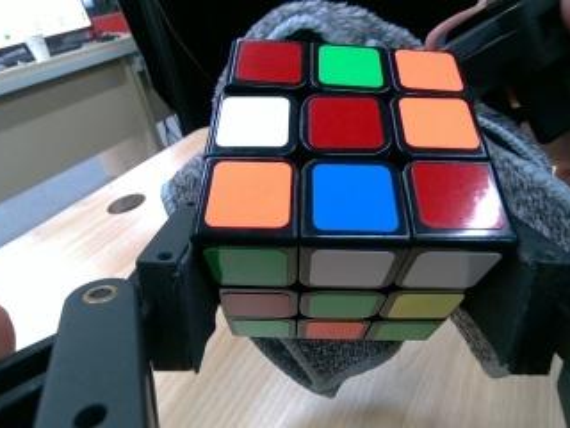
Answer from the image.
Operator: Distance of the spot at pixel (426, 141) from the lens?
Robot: ~8.4 cm
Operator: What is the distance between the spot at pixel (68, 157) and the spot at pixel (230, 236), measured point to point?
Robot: ~180.7 cm
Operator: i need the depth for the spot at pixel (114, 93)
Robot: ~176.5 cm
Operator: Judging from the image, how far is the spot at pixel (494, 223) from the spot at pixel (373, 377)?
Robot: ~19.0 cm
